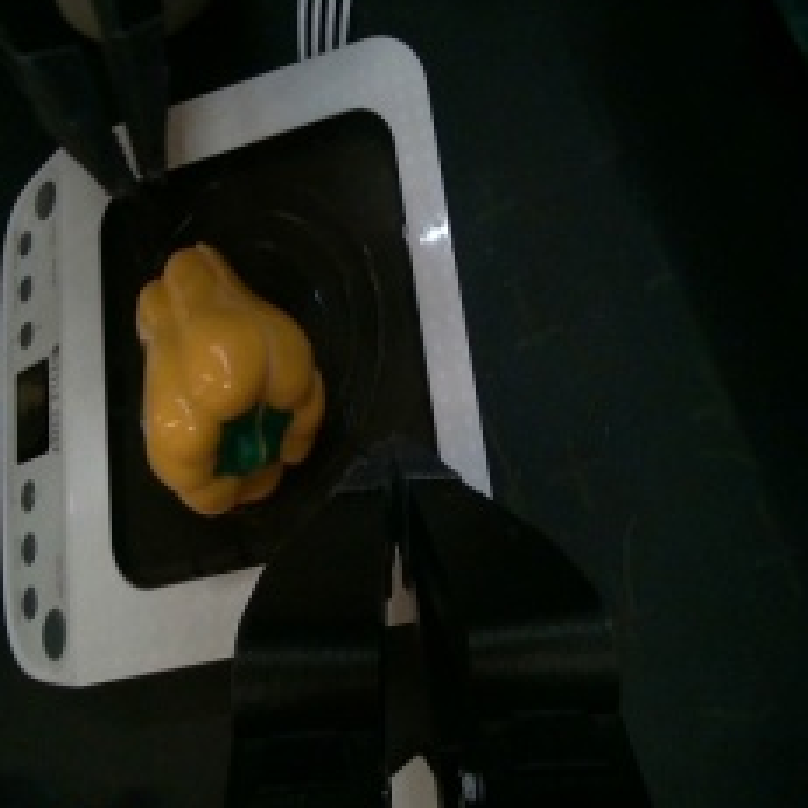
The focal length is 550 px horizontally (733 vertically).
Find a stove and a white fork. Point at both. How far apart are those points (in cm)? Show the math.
Stove: pixel (431, 236), depth ~ 18.7 cm
White fork: pixel (323, 1), depth ~ 24.4 cm
Offset across the image ~ 10.1 cm
Depth offset = 24.4 - 18.7 = 5.7 cm
Total distance = sqrt(offset across the image**2 + depth offset**2) = sqrt(10.1**2 + 5.7**2) = 11.6 cm
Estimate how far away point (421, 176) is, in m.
0.191
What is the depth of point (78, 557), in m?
0.189
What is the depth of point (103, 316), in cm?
20.4
